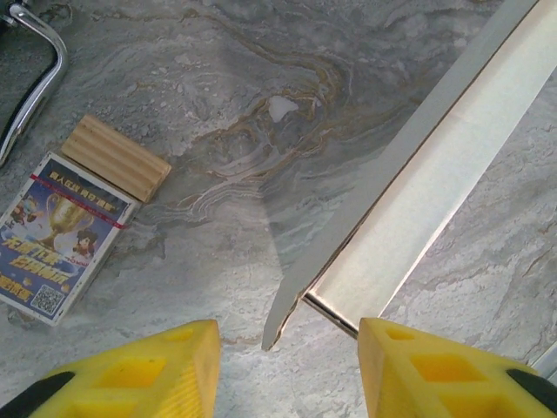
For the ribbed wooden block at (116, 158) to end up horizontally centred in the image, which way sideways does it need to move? right
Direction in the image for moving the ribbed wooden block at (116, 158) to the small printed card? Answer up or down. down
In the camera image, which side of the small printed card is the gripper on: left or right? right
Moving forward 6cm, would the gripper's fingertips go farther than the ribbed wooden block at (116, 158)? no
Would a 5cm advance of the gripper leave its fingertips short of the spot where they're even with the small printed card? yes
